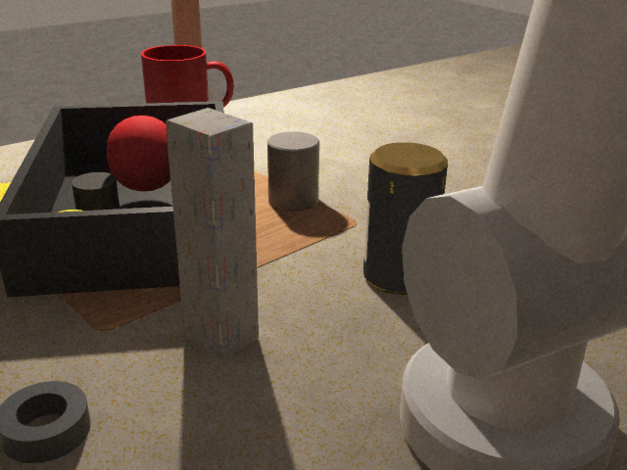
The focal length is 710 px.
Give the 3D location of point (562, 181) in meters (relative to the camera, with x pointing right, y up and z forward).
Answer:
(0.122, 0.026, 0.346)

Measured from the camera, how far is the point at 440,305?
418mm

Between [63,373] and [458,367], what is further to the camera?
[63,373]

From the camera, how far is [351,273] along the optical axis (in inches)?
26.05

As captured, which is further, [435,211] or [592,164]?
[435,211]

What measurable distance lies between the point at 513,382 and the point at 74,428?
0.278m

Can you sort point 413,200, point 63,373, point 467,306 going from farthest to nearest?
point 413,200 → point 63,373 → point 467,306

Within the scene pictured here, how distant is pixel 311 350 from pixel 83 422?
0.586 feet

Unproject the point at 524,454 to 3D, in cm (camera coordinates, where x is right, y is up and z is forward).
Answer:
(12.4, -12.9, 41.7)

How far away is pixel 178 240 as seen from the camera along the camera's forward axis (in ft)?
1.729

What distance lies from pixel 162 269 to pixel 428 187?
0.243 meters

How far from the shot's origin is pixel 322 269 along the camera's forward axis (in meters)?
0.667

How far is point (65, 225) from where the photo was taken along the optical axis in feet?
1.946

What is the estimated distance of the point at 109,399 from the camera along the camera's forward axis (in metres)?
0.506

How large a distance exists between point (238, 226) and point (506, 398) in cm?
21.5

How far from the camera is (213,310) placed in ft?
1.737

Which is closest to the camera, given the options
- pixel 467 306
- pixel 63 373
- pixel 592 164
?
pixel 592 164

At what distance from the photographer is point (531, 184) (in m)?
0.356

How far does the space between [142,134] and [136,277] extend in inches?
6.49

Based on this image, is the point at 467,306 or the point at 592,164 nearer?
the point at 592,164

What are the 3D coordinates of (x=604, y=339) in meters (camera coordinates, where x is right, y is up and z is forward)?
(0.237, -0.085, 0.577)

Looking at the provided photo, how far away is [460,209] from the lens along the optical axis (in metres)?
0.381

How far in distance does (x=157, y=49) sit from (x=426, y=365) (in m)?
0.690
